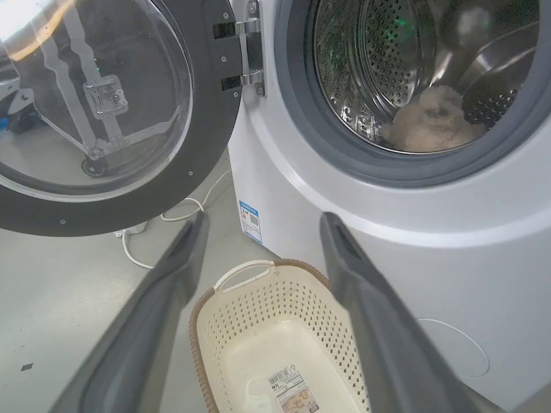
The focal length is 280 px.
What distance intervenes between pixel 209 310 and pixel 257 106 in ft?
1.230

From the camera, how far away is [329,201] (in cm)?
50.1

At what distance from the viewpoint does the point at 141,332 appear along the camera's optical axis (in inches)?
2.50

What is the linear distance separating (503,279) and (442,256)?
0.218ft

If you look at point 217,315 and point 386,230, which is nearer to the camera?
point 386,230

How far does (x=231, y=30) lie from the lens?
0.409 meters

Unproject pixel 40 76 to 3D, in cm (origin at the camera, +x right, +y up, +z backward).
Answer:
(-28.8, 16.0, -31.5)

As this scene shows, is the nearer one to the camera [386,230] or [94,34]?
[94,34]

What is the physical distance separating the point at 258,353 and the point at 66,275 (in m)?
0.572

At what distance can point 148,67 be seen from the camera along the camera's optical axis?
1.233ft

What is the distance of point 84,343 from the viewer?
0.566m

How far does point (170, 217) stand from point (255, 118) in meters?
0.525

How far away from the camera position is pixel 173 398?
0.482 metres

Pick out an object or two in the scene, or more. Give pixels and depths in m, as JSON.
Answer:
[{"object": "hinge", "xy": [249, 57], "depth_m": 0.448}]

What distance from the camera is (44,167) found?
0.367 meters

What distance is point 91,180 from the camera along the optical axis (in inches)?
16.04

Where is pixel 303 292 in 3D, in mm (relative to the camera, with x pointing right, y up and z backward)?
(52, -165, -544)

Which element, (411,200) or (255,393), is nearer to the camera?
(411,200)
